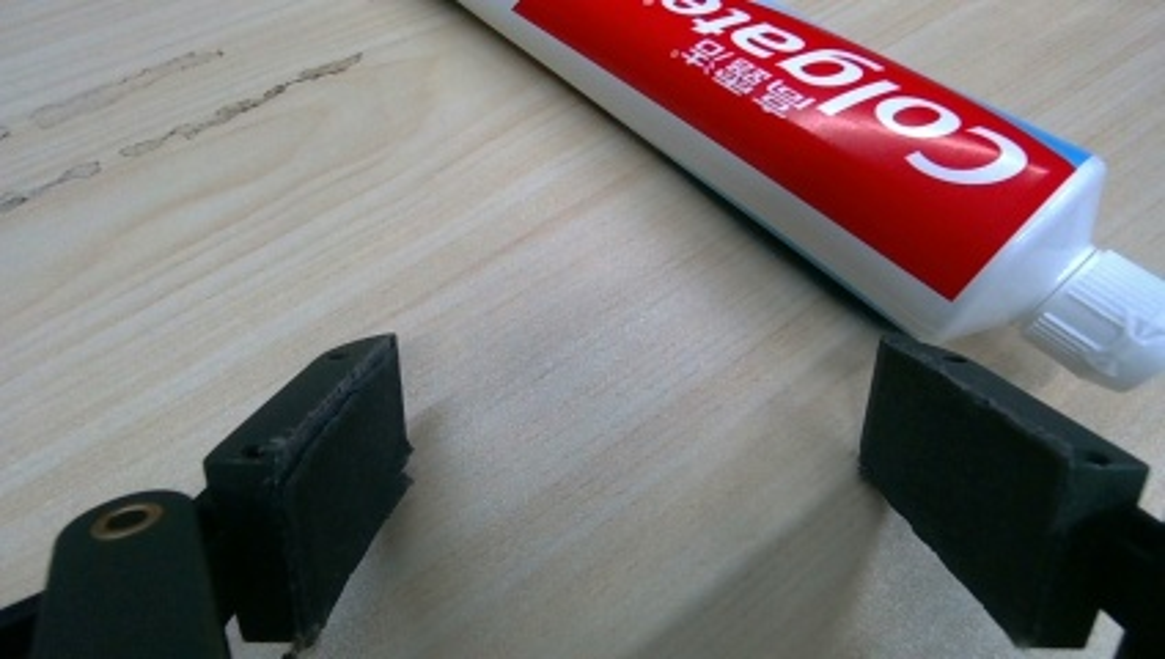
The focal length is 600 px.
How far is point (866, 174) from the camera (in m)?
0.10
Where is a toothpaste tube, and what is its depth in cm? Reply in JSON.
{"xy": [924, 193], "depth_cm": 9.2}
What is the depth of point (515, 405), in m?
0.11
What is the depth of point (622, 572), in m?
0.10
